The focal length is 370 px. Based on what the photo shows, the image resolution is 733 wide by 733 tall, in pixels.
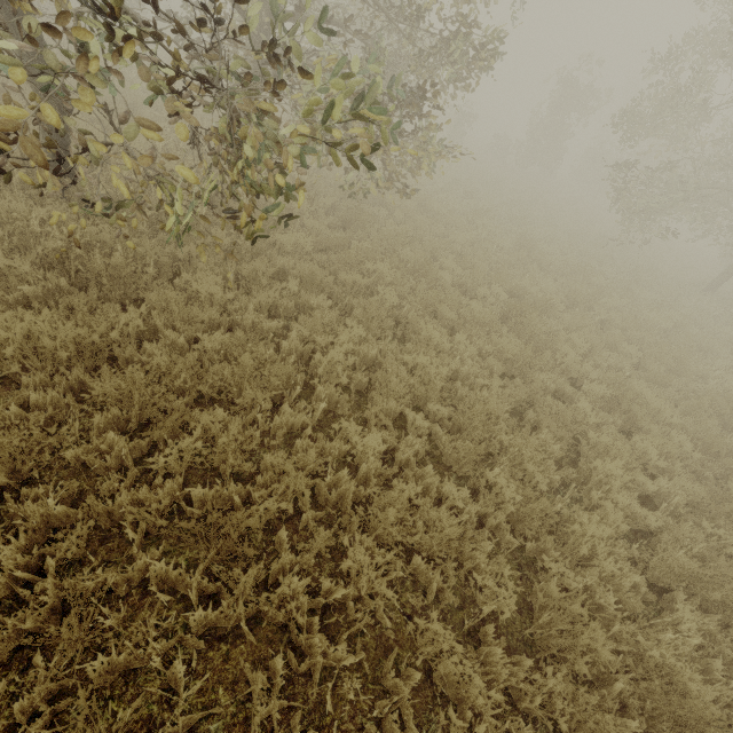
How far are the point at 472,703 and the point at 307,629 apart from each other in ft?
4.56

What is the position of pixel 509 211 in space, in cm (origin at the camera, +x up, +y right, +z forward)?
(693, 636, 1636)

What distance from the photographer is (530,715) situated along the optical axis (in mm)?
3047

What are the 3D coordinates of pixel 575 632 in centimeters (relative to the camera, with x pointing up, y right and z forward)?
(-234, 183, 321)

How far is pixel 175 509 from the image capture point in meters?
3.45

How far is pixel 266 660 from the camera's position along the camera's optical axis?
2.83 m

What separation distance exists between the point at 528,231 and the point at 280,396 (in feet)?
40.5

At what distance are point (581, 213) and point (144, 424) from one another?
25338 mm

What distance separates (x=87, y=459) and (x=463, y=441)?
161 inches

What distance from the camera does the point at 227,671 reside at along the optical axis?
272 centimetres

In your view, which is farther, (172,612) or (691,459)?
(691,459)

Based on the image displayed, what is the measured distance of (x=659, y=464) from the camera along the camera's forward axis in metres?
5.46

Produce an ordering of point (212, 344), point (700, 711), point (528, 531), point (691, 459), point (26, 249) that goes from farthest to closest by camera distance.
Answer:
point (691, 459) > point (26, 249) > point (212, 344) > point (528, 531) > point (700, 711)

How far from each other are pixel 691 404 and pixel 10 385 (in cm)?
1069

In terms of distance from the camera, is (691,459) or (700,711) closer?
(700,711)

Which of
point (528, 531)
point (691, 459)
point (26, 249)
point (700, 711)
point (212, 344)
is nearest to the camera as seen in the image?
point (700, 711)

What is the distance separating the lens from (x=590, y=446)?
18.0 ft

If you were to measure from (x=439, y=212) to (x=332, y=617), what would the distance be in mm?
12486

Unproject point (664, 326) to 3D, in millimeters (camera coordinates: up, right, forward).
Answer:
(1096, 8274, 10164)

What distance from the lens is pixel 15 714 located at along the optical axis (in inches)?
85.4

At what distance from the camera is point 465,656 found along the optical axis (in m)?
3.12

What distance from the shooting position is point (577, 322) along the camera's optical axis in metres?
8.60
